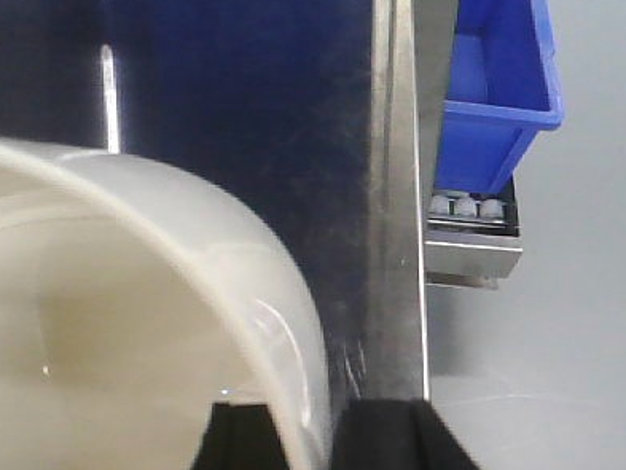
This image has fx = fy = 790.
Comparing how far the surface at <285, 424> and the surface at <204, 402> are from the camera, the nearer is the surface at <285, 424>.
The segment joining the surface at <317, 126> and the surface at <359, 72> has a length of 4.0 centimeters.
The surface at <246, 351> lies at roughly 9.4 centimeters from the camera.
Relative to the camera, the surface at <488, 415> sits at a depth of 116.7 centimeters.
